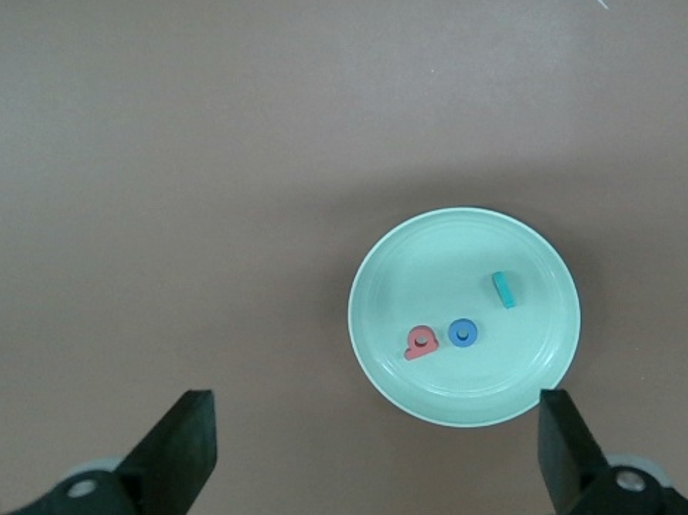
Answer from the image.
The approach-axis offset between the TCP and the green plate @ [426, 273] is 0.320 meters.
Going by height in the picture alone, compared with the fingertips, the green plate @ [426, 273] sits higher.
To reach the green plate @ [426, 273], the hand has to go right.
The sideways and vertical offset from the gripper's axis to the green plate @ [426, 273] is 0.021 meters to the right and 0.036 meters down.
